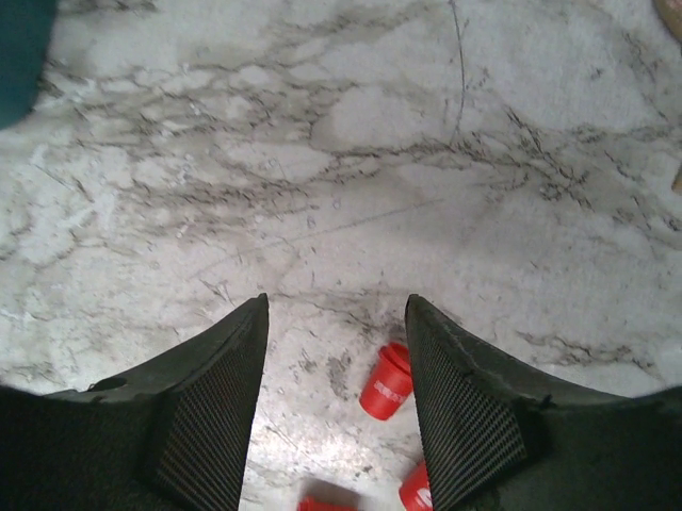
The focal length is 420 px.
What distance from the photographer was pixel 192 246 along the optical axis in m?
0.291

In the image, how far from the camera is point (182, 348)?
0.308 feet

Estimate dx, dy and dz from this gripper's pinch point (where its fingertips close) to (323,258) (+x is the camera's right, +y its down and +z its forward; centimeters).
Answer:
(-0.8, -1.8, 14.4)

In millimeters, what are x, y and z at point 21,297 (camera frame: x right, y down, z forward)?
(-224, 28, 288)

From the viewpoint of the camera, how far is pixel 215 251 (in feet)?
0.956

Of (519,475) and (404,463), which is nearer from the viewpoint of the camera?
(519,475)

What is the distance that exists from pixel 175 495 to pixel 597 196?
0.320 metres

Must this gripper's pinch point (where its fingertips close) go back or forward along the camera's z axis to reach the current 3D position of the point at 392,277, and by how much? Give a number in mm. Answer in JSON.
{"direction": "forward", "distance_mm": 144}

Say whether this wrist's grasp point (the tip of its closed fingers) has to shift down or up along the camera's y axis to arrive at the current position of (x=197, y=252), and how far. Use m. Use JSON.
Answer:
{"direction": "up", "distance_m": 0.022}

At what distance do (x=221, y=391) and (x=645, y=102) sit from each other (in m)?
0.352

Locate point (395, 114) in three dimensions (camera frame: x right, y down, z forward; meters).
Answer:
(0.037, -0.102, 0.297)

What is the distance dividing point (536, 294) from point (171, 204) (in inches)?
10.43

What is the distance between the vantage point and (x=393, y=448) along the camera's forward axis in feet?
0.959

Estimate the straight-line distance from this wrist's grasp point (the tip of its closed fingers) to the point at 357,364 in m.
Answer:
0.154

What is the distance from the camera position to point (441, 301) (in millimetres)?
294

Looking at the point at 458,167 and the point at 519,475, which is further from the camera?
the point at 458,167

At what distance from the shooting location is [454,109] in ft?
0.977

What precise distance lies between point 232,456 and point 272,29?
289mm

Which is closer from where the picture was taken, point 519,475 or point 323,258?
point 519,475

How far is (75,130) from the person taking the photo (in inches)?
11.45

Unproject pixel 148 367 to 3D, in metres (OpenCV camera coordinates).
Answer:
(-0.039, 0.022, 0.084)

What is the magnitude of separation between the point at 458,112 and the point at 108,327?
0.950 ft

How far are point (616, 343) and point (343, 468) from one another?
0.705ft

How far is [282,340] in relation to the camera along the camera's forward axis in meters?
0.291

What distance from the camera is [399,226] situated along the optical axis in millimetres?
294
